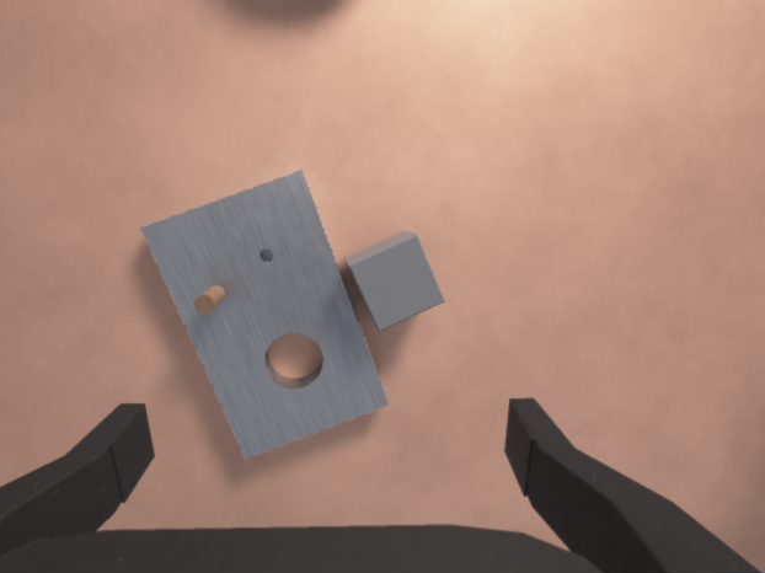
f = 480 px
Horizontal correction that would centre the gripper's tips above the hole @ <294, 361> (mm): 34
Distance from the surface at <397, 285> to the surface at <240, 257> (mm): 81
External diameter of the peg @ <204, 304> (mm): 9
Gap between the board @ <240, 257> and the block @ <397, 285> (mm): 5
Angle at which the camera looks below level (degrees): 78
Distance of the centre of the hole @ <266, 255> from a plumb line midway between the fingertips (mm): 39
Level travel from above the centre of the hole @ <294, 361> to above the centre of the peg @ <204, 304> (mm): 53
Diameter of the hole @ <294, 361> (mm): 31
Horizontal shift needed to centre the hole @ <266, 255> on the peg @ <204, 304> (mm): 32
